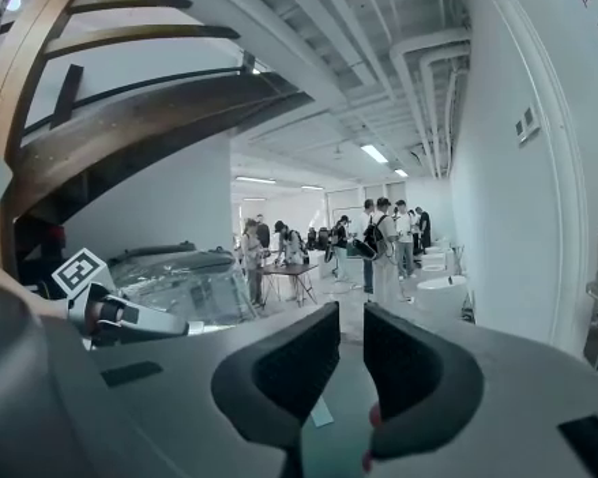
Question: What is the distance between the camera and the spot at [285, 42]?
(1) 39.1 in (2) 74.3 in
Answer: (1) 39.1 in

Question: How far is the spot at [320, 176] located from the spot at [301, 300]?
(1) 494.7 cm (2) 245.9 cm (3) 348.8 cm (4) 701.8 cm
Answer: (2) 245.9 cm

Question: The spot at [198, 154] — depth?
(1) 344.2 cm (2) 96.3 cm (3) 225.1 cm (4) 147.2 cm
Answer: (3) 225.1 cm

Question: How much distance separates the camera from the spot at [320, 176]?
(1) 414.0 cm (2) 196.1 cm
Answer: (1) 414.0 cm

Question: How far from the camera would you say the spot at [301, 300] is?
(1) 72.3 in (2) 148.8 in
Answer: (2) 148.8 in

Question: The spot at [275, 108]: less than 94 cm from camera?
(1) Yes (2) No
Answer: (2) No

